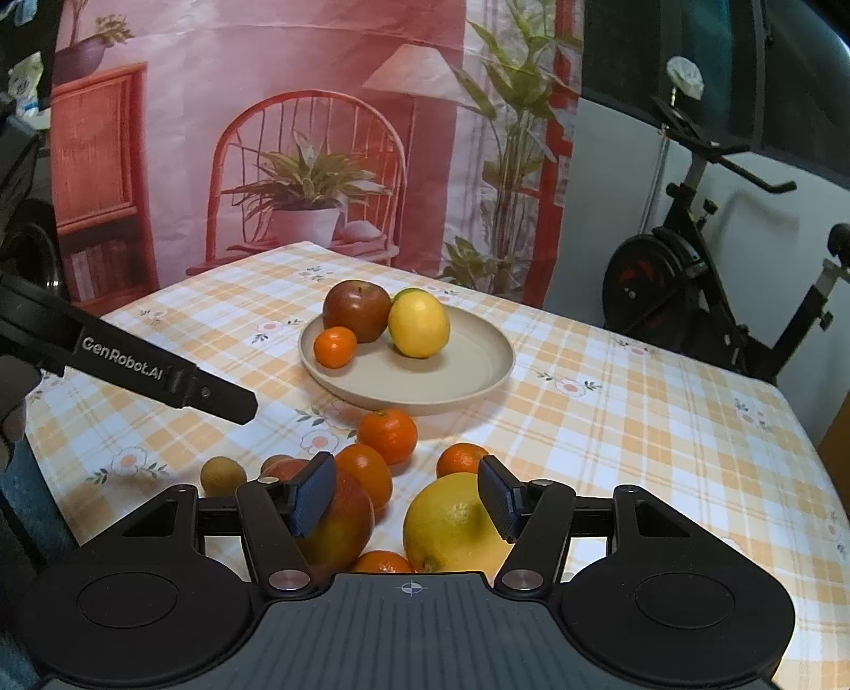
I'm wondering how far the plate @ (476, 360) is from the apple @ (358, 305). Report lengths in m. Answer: about 0.123 m
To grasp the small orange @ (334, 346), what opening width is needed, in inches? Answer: about 1.5 in
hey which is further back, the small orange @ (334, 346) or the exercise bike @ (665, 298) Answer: the exercise bike
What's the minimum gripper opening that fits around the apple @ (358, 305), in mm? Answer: about 63 mm
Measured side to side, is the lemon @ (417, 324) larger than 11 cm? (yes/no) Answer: no
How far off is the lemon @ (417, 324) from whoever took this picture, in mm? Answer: about 347 mm
